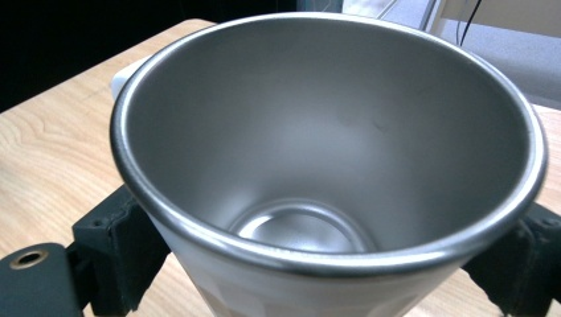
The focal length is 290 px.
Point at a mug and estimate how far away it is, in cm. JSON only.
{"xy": [318, 132], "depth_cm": 11.4}
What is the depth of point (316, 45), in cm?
9.5
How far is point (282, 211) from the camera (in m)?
0.134
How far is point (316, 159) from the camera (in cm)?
12.1
